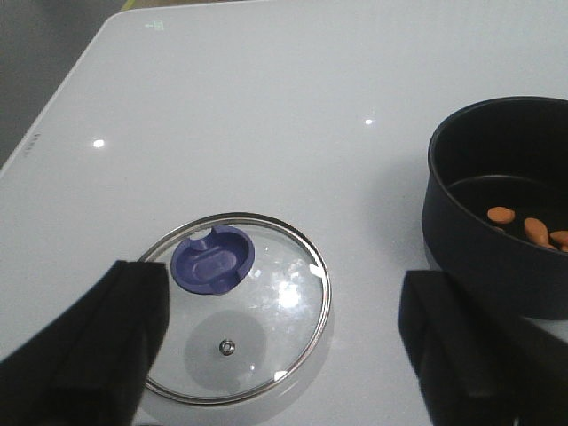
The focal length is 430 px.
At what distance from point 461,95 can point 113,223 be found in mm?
415

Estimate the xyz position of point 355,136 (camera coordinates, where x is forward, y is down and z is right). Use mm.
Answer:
(484, -63, 79)

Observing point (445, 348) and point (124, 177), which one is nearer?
point (445, 348)

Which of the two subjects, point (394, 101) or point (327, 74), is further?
point (327, 74)

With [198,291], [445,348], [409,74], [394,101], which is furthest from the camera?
[409,74]

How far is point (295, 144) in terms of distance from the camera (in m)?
0.48

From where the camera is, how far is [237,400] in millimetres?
297

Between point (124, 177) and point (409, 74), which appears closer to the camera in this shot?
point (124, 177)

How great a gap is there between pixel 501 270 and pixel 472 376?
9.64 inches

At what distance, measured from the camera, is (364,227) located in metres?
0.39

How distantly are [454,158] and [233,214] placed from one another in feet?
0.68

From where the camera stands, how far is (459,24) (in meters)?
0.65

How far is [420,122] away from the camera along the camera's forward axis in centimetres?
49.2

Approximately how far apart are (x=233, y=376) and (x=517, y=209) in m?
0.28

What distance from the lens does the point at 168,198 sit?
440 millimetres

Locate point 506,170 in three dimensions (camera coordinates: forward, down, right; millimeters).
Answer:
(409, -21, 207)

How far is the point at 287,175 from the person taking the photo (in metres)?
0.45

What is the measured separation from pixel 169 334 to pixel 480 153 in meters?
0.31

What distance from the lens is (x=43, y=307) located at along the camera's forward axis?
0.36 m

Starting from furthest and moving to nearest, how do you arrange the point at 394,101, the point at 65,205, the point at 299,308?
the point at 394,101, the point at 65,205, the point at 299,308

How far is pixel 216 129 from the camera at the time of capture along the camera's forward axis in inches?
20.31

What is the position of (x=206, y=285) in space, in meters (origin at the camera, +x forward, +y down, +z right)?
(0.301, 0.064, -0.054)

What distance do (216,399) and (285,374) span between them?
0.05 meters
